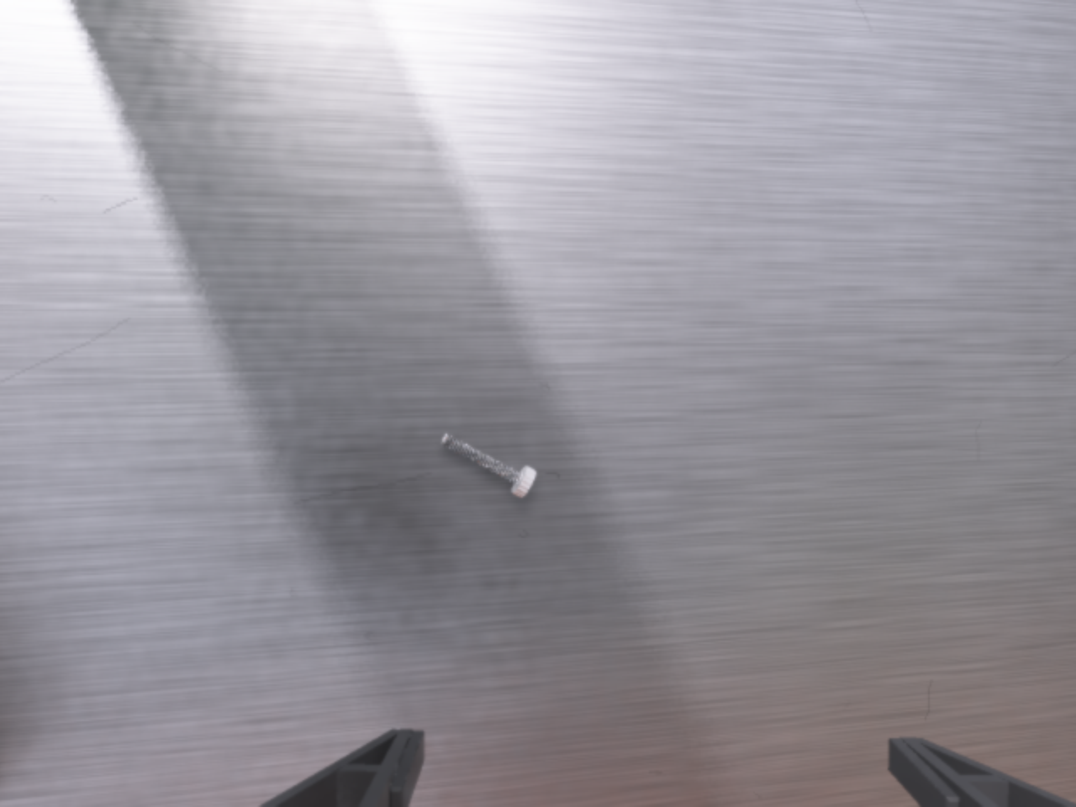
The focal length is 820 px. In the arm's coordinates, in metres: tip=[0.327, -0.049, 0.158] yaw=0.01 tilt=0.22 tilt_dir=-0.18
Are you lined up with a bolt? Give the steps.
Bolt: pixel (495, 466)
Where the gripper would land: (575, 638)
Offset right in the image ≈ -0.021 m
Offset up in the image ≈ 0.044 m
Image right, in the arm's axes = (cos(yaw), sin(yaw)) = (cos(0.01), sin(0.01)) = (1.000, 0.010)
Image up, in the arm's axes = (-sin(yaw), cos(yaw)) = (-0.010, 1.000)
Move = offset right × image right + offset up × image up = -0.021 × (1.000, 0.010) + 0.044 × (-0.010, 1.000) = (-0.021, 0.044) m
Target = tip + move = (0.327, -0.049) + (-0.021, 0.044) = (0.306, -0.005) m
Distance to move = √((-0.021)² + 0.044²) = 0.049 m
Lined up (within 0.02 m)? 0.049 ≥ 0.02, so no
